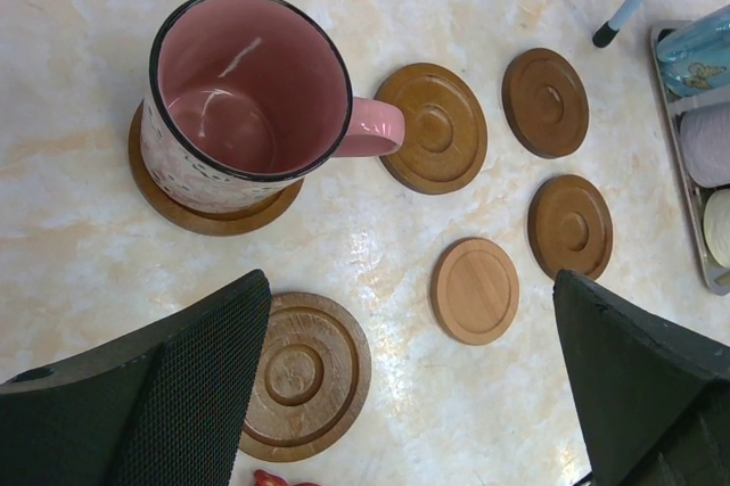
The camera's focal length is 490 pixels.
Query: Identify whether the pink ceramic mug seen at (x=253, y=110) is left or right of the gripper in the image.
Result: I'd say left.
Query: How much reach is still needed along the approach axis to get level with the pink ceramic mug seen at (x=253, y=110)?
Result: That'd be 18.0 cm.
